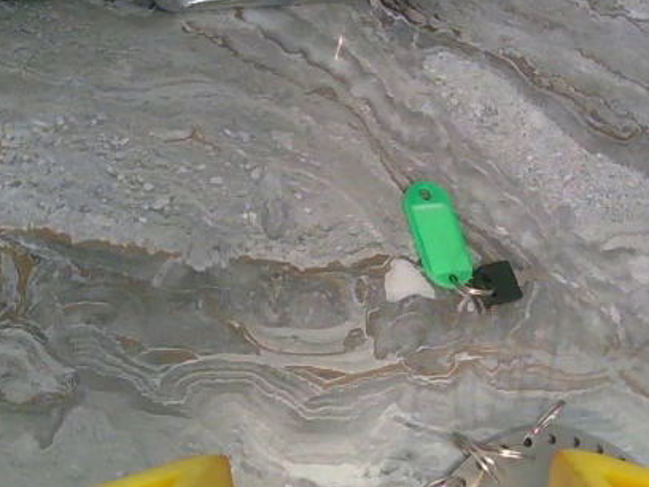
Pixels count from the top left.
Question: Compared with the spot at column 377, row 18, is the table at column 101, row 188 closer to the camera?
Answer: yep

Question: depth of the spot at column 470, row 331
Measure in centimeters. Use a full sentence.
Answer: Measured from the camera, the spot at column 470, row 331 is 24.5 centimeters away.

Question: Say whether the spot at column 315, row 486 sits closer to the lens than the green key at column 435, row 233 does.
Answer: yep

